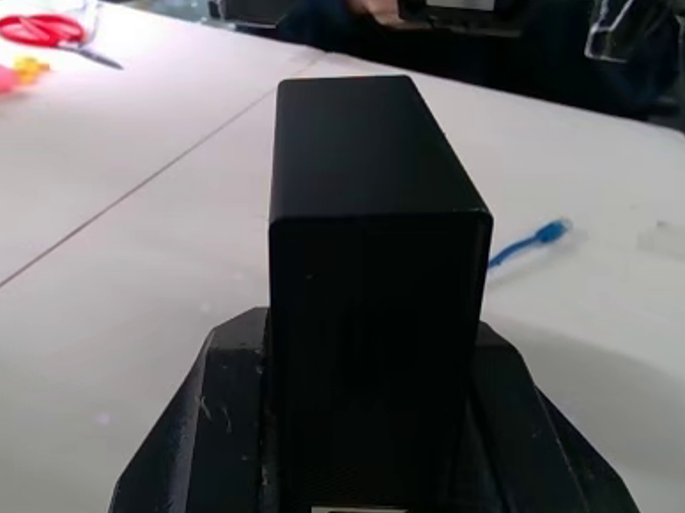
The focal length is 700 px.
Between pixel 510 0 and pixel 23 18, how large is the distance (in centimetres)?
61.8

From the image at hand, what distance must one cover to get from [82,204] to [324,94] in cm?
35.8

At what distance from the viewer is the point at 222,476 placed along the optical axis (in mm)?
61

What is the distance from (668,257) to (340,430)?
46.1 centimetres

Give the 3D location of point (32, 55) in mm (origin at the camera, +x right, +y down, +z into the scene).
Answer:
(-290, -189, 630)

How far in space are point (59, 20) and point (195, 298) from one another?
49.4 centimetres

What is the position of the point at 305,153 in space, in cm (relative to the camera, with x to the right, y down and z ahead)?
(-0.4, -1.2, 8.0)

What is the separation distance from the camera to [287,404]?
0.073 m

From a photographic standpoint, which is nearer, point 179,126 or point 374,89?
point 374,89

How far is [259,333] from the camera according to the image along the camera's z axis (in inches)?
3.29

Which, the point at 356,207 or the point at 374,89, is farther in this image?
the point at 374,89

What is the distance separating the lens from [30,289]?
344mm

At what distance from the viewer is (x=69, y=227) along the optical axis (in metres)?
0.399

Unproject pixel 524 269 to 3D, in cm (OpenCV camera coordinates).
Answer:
(10.9, 0.8, 43.4)

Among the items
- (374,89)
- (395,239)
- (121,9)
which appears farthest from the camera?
(121,9)

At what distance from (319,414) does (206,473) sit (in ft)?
0.051

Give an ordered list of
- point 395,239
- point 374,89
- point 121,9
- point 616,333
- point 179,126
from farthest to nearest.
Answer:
point 121,9 > point 179,126 > point 616,333 > point 374,89 > point 395,239

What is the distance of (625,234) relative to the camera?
1.641ft

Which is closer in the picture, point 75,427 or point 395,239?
point 395,239

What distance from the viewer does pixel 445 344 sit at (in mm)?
71

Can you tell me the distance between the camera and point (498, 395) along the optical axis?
75 mm

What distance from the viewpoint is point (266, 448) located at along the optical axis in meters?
0.067

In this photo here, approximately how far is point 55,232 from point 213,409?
0.358 meters
